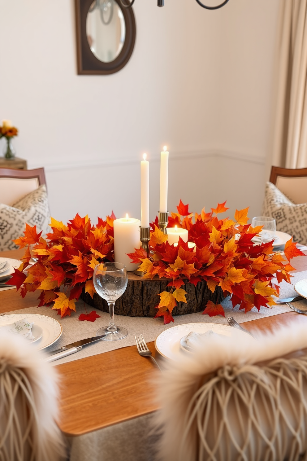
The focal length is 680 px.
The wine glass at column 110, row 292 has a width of 7 cm.
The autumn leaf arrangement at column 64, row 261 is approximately 34 cm in width.
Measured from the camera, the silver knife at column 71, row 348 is 174 cm away.
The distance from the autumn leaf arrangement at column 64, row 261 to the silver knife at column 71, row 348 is 30 cm.
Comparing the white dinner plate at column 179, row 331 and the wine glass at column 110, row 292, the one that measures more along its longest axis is the white dinner plate.
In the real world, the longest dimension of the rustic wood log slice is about 40 cm.
